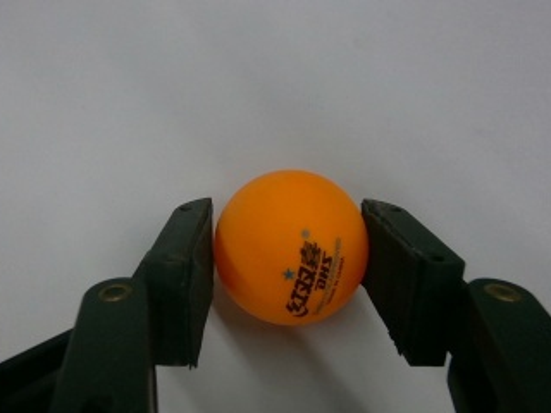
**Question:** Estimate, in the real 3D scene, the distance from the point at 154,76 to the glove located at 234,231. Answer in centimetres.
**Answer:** Not visible

**Question:** How much farther away does the point at 517,40 sit than the point at 219,343, in centimetres?
**Answer:** 4.9

**Question:** Find the orange ball. Give the pixel, then the depth in centimetres.
**Answer:** 291,250, 7.3 cm

